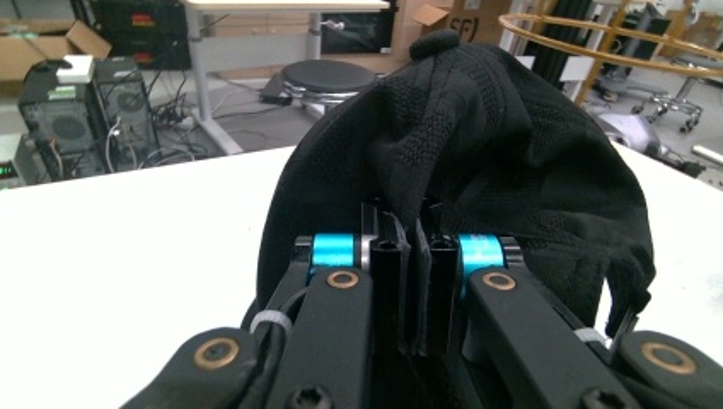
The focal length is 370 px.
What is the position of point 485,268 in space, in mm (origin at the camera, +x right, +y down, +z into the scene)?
(26, 13, 78)

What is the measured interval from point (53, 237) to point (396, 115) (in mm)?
322

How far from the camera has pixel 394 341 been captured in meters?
0.086

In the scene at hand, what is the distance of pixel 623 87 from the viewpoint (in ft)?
9.657

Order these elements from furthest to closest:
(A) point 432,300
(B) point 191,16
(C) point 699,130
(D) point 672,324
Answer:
(C) point 699,130 → (B) point 191,16 → (D) point 672,324 → (A) point 432,300

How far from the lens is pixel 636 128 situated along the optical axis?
1701 millimetres

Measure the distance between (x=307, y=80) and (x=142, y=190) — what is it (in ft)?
2.683

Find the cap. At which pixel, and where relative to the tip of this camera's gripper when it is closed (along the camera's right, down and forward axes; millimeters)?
(478,144), offset (26, -26, -2)

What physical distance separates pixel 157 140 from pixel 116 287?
4.688 ft

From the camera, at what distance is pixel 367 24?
2592mm

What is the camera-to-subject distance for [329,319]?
0.201ft

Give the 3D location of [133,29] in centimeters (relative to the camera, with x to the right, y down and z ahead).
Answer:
(-135.2, -103.8, 217.6)

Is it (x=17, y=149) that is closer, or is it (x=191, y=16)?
(x=17, y=149)

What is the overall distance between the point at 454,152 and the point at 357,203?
0.108 ft

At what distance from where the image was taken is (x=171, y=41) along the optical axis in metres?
2.277

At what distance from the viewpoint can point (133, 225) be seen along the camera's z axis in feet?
1.028

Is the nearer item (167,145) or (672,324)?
(672,324)

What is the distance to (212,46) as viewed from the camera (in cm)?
160.7
